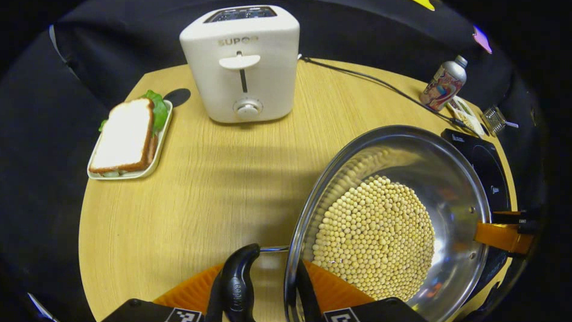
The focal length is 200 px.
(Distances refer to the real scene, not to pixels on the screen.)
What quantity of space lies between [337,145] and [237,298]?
217 millimetres

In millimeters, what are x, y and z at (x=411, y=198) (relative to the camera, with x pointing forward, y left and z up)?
(197, -154, -46)

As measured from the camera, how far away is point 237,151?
8.71 inches

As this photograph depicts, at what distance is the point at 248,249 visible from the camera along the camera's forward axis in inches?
4.54

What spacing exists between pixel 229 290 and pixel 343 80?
0.383 metres

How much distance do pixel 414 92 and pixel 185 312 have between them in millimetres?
535

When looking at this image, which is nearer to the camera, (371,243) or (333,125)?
(371,243)

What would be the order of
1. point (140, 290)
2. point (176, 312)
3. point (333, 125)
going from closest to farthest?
point (176, 312)
point (140, 290)
point (333, 125)

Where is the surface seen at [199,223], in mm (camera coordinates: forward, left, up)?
(173, 89, -71)

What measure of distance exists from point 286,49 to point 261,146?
5.08 inches

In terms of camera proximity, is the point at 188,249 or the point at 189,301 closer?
the point at 189,301

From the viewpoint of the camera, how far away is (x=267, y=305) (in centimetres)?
13.7

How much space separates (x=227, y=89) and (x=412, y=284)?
32.4 cm

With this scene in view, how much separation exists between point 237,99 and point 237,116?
2.8 cm

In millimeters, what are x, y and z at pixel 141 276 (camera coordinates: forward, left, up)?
(128, 155, -138)

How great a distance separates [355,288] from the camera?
0.084 metres

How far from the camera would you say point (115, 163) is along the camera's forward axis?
0.537 feet

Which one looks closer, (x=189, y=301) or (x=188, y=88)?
(x=189, y=301)

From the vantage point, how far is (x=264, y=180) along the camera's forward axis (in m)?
0.205

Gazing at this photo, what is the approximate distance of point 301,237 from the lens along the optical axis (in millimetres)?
113

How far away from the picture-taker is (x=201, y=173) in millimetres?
202

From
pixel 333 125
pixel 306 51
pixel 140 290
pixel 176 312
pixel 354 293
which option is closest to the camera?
pixel 176 312

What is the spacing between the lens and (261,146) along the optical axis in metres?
0.228
